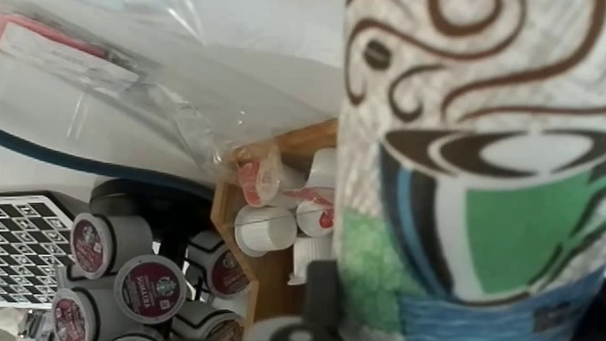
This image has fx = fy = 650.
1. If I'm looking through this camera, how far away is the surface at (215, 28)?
Somewhere near 303 mm.
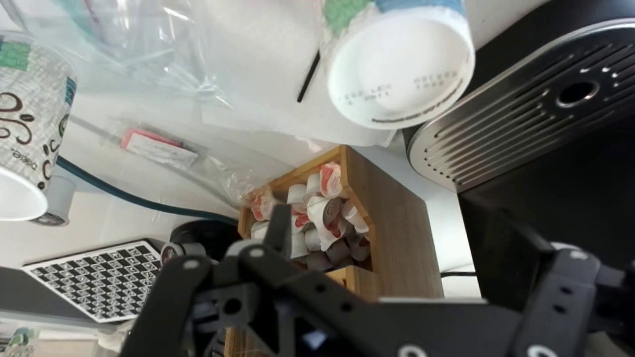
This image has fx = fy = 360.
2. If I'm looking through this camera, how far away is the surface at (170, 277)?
Somewhere near 101 mm.
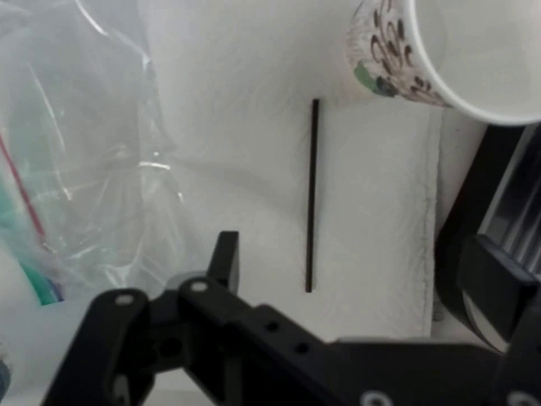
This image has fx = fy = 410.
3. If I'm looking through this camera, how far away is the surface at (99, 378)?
Somewhere near 81 mm.
